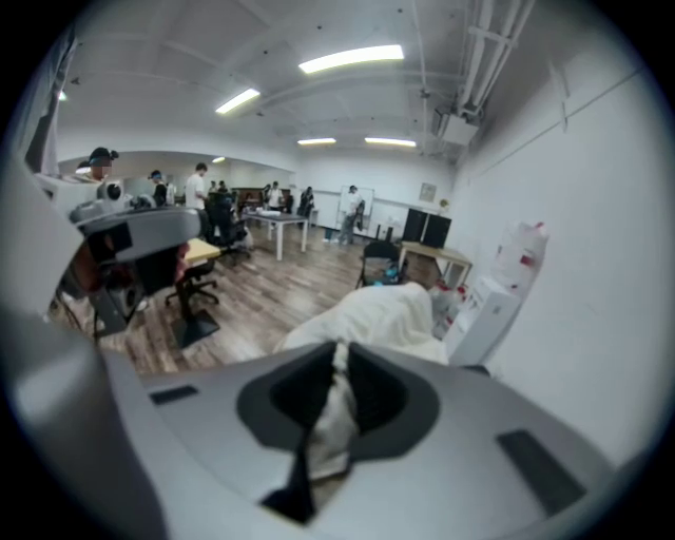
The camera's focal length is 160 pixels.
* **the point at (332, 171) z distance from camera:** 17.7 feet
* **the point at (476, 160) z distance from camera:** 7.0 feet
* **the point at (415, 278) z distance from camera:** 9.9 feet
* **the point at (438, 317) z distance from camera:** 5.5 feet
